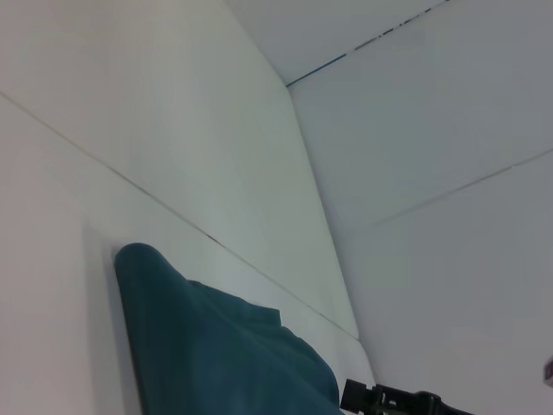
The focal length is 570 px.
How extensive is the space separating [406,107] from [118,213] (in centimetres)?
76.4

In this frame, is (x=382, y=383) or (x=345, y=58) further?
(x=345, y=58)

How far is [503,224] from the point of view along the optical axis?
3.031 feet

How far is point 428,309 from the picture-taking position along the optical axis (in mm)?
926

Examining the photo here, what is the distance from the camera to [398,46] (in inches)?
44.55

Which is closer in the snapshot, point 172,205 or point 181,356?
point 181,356

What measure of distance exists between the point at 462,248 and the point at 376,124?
0.971ft

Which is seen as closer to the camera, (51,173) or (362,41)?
(51,173)

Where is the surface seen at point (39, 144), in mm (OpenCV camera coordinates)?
(-157, -42, 380)

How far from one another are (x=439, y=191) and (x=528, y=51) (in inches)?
11.29

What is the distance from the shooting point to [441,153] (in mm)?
1015

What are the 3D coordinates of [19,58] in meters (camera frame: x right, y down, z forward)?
(-0.179, -0.104, 0.401)

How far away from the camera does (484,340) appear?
871 millimetres

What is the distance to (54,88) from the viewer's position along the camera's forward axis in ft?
1.39

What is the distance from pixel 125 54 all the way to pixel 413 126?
0.64 m

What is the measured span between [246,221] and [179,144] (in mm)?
135

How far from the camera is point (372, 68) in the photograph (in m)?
1.14

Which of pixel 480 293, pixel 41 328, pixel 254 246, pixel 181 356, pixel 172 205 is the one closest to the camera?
pixel 41 328

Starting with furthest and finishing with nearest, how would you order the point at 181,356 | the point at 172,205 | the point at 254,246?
the point at 254,246 → the point at 172,205 → the point at 181,356

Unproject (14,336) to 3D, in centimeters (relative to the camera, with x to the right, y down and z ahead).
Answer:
(-13.5, 6.6, 29.5)

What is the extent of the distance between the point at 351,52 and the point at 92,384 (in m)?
0.98

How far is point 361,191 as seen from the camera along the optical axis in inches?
41.73

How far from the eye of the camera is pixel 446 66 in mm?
1071
